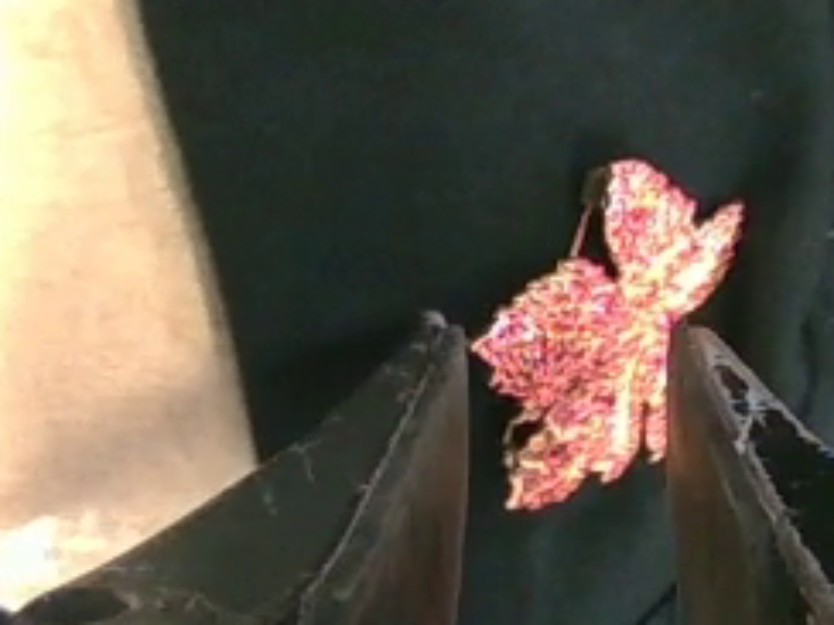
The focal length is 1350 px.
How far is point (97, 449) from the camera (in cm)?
14.0
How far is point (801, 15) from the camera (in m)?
0.159
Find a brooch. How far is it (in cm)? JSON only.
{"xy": [610, 329], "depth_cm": 15.7}
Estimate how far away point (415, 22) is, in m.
0.140
